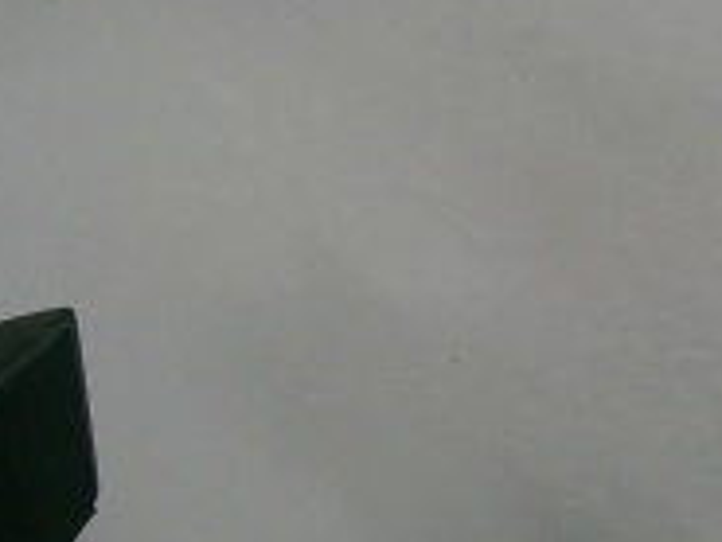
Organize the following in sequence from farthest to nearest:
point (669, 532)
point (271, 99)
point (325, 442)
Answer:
point (271, 99) → point (325, 442) → point (669, 532)

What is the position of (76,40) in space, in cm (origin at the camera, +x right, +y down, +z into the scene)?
(-7.8, -6.3, 24.1)

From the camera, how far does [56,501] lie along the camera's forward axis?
0.087m

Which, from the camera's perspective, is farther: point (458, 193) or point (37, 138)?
point (37, 138)

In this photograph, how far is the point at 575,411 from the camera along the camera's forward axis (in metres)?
0.167

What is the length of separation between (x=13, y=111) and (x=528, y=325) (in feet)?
0.486

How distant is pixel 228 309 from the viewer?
0.631ft

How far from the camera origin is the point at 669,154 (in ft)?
0.630

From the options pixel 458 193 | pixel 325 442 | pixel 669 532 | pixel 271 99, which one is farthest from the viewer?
pixel 271 99

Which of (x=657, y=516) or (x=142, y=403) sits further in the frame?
(x=142, y=403)

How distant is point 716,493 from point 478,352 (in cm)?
5.4

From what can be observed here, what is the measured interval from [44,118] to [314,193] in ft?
0.258

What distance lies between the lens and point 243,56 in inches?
8.98

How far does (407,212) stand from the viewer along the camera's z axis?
0.197 m

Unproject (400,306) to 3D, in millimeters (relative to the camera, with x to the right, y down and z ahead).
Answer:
(9, 8, 185)

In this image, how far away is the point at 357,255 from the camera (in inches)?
7.61

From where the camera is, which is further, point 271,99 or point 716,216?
point 271,99

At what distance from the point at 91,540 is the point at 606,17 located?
0.172 m

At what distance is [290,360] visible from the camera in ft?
0.602

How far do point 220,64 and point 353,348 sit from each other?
0.092 metres

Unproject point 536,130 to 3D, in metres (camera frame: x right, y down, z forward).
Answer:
(0.042, -0.034, 0.201)

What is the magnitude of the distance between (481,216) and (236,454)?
2.96 inches

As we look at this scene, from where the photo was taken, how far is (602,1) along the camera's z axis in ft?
0.714
